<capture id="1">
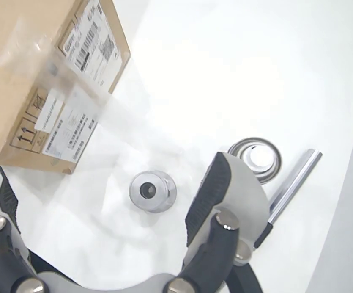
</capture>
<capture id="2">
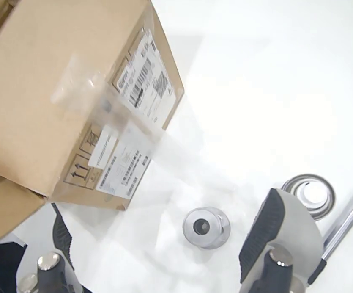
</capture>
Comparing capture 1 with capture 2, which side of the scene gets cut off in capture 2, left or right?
right
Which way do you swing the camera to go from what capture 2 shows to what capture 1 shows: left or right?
right
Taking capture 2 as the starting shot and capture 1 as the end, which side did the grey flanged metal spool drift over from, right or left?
right
